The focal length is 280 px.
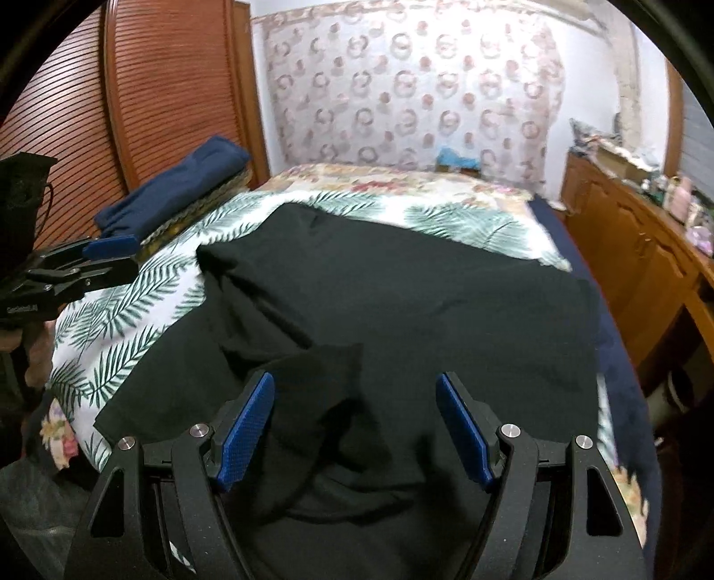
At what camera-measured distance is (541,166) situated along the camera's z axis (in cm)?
147.0

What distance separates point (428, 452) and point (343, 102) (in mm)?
2132

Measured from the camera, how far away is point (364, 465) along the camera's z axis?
11.2 centimetres

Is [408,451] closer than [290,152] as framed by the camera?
Yes

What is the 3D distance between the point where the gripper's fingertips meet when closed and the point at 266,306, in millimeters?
86

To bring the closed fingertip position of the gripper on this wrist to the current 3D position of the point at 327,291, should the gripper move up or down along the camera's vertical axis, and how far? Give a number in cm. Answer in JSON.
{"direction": "up", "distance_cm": 4.7}

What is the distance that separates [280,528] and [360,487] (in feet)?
0.138

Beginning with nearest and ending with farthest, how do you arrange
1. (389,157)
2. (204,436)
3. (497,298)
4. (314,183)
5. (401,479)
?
(204,436)
(401,479)
(497,298)
(314,183)
(389,157)

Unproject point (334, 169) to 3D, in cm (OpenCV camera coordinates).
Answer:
(-12.7, -71.2, 134.0)

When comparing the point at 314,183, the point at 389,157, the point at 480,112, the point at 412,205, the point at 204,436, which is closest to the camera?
the point at 204,436

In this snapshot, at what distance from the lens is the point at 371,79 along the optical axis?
144.5cm

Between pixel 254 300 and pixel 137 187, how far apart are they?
905 millimetres

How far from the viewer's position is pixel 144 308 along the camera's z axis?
234mm

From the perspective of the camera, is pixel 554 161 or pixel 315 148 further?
pixel 315 148

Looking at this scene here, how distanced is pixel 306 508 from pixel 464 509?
0.228ft

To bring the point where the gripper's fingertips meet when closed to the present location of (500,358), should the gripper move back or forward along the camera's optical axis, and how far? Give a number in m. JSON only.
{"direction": "forward", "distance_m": 0.027}

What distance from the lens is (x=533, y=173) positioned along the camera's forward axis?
4.996 feet

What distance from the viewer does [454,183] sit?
1.174 meters

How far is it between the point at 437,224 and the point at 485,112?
177.3 centimetres

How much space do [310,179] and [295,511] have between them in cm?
134.3

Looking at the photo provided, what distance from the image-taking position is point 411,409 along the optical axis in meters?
0.131

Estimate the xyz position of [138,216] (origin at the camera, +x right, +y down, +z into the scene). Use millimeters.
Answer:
(-311, -127, 290)

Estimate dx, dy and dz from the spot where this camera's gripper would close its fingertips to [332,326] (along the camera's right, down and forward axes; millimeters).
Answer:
(-17, -24, 42)

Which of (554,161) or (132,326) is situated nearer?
(132,326)

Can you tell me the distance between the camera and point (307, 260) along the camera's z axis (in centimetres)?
22.8

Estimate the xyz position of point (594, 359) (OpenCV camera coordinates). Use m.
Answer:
(0.170, 0.039, 0.145)

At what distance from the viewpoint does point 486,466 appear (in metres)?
0.062
